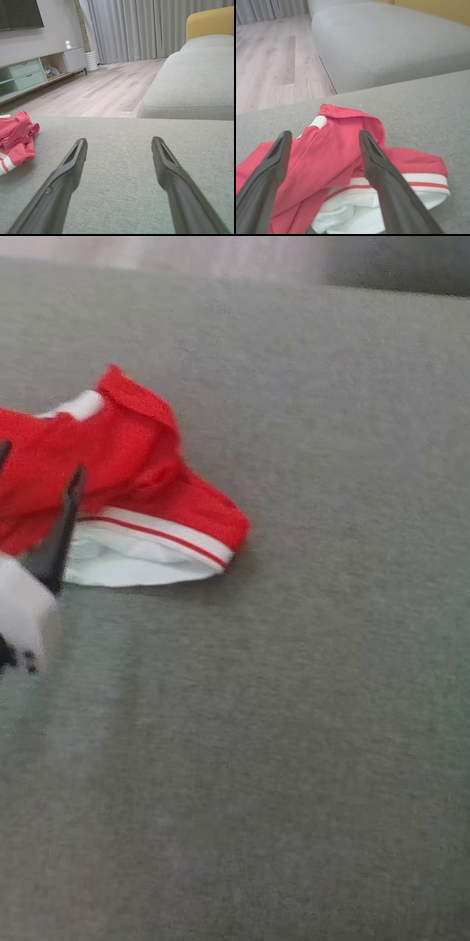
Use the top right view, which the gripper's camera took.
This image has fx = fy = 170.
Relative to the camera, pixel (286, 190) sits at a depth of 13.5cm.
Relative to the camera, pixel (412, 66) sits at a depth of 55.7cm.
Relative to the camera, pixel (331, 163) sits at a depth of 15.6cm.
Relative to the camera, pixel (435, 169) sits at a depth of 17.5cm.
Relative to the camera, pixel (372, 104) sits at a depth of 32.2cm.
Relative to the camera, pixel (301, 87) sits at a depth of 107.8cm.
